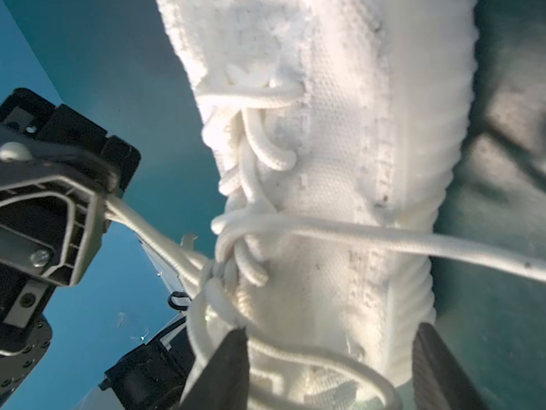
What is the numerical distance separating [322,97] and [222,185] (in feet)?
0.151

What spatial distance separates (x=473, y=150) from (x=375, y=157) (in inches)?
1.36

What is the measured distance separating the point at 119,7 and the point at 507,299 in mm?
253

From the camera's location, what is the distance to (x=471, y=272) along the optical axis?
0.136 m

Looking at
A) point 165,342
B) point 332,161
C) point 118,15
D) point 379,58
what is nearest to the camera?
point 379,58

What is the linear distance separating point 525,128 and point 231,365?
0.287 feet

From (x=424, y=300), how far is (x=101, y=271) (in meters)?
0.732

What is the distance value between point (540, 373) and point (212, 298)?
4.73 inches

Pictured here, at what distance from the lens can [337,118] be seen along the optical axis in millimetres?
93

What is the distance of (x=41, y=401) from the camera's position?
2.614 ft

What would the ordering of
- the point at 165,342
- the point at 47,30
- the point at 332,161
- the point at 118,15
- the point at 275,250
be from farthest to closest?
the point at 165,342 → the point at 47,30 → the point at 118,15 → the point at 275,250 → the point at 332,161

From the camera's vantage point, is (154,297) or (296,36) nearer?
(296,36)

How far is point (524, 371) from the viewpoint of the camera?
146mm

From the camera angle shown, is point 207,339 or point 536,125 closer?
point 536,125

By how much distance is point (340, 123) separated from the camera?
9.3 centimetres

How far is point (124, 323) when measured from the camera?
33.03 inches

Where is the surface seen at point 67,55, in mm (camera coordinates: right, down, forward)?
(-212, -149, 412)

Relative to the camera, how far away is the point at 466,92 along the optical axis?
0.269 ft

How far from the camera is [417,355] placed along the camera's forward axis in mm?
84

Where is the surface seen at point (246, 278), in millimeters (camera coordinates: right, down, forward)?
(-7, 20, 128)

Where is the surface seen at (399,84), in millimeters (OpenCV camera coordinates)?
(28, -24, 77)

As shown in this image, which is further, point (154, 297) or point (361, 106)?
point (154, 297)

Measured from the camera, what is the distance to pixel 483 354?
0.160 m
